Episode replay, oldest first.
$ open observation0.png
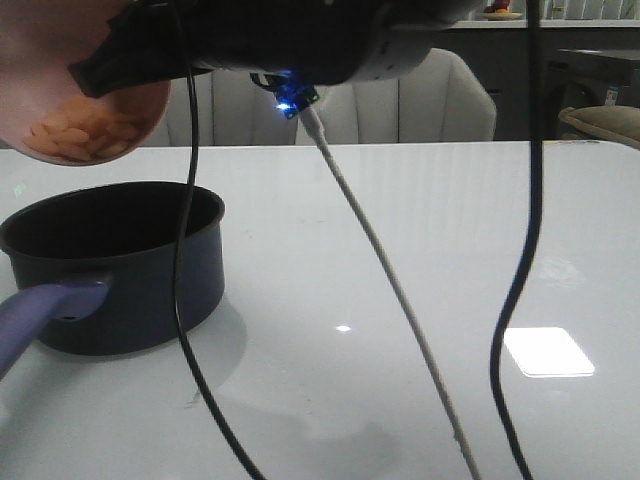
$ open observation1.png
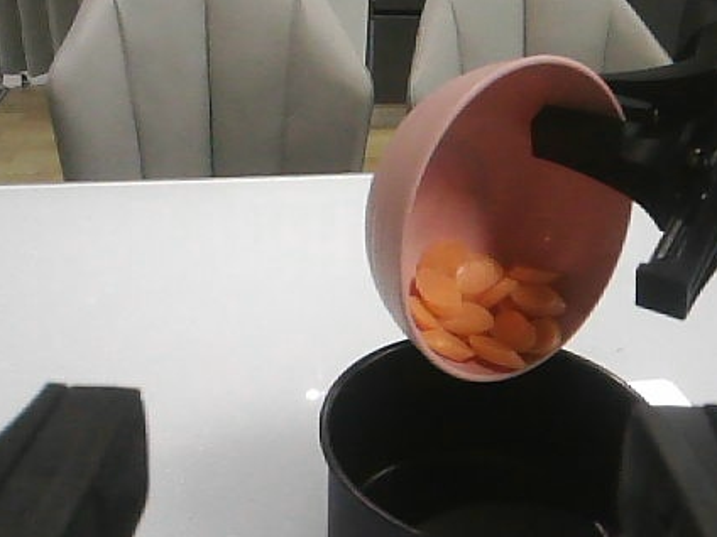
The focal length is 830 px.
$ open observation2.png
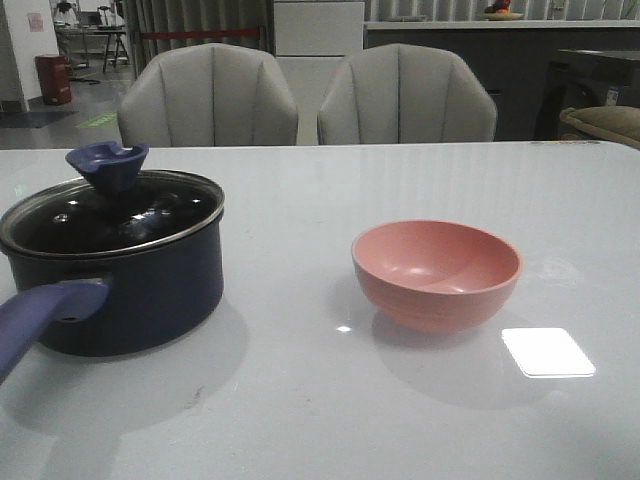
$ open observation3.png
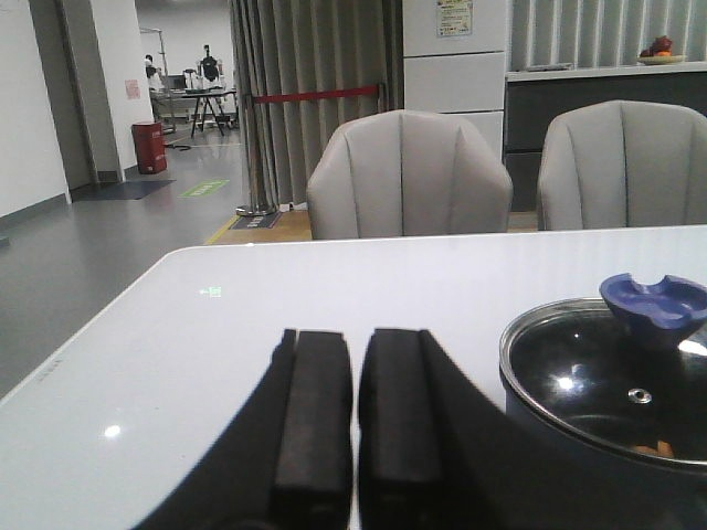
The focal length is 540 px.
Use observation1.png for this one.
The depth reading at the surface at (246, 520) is 18 inches.
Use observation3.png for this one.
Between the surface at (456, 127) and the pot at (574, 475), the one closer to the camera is the pot at (574, 475).
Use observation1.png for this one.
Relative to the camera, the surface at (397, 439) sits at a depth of 19 inches.
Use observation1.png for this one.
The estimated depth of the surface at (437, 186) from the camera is 15 inches.
